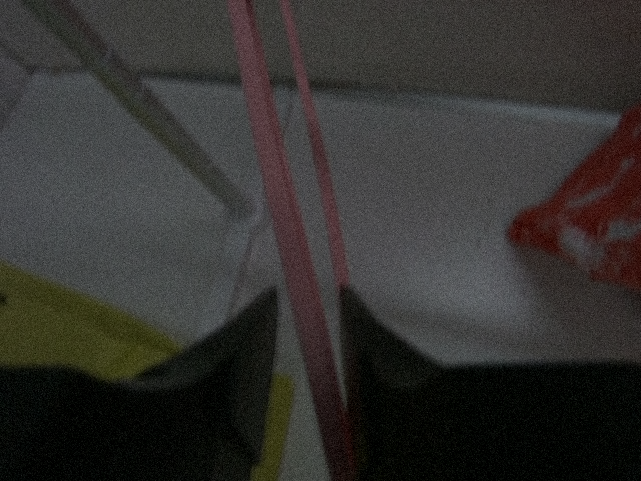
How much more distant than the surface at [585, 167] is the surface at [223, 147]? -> 0.163 m.
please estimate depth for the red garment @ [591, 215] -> 0.340 m.
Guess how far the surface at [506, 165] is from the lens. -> 0.470 m.
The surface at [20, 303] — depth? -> 0.545 m.
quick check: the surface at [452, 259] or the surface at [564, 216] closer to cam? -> The surface at [564, 216].
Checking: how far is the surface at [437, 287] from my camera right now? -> 0.443 m.
